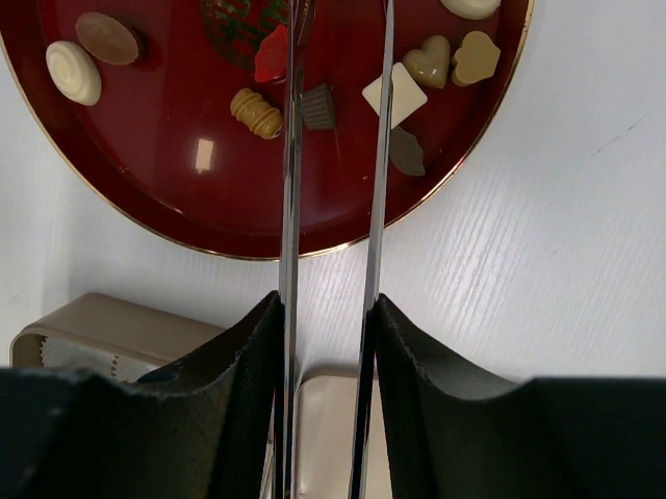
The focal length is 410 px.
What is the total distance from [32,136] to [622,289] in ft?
1.35

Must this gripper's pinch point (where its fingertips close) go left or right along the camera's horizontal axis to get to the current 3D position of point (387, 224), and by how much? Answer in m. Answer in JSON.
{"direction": "right", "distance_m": 0.034}

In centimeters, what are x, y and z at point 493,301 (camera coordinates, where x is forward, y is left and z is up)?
(27.8, -10.9, -3.6)

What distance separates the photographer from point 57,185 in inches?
11.21

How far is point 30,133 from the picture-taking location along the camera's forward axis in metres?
0.28

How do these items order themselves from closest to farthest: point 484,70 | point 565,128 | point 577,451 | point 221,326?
point 577,451 → point 484,70 → point 565,128 → point 221,326

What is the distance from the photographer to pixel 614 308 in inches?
10.66

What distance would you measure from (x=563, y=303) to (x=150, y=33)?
31.7cm

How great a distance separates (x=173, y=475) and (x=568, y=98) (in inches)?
10.63

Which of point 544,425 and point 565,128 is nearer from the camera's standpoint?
point 544,425

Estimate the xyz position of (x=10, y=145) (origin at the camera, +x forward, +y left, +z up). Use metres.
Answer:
(0.280, 0.225, 0.072)

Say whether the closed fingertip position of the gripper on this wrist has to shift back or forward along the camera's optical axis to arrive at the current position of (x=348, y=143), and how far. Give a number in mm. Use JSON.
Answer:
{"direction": "forward", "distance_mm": 104}

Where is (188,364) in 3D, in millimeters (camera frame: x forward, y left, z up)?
(83, 30, -24)

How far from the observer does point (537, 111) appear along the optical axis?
241 millimetres

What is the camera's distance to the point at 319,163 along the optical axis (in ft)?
0.85

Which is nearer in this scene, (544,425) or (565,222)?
(544,425)

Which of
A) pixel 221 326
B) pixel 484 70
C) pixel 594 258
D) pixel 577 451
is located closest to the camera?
pixel 577 451

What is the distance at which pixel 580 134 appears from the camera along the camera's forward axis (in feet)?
0.80

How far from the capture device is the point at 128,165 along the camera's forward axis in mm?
272

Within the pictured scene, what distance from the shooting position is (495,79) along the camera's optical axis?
22.3 centimetres

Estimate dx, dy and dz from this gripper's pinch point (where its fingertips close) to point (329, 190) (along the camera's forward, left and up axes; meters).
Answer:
(0.113, 0.001, 0.055)

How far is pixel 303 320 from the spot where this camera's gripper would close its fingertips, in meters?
0.15

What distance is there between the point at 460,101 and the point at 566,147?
0.234 ft

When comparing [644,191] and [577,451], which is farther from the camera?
[644,191]

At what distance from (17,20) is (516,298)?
0.36 m

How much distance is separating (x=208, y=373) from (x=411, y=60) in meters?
0.21

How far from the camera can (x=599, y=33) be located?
0.23 meters
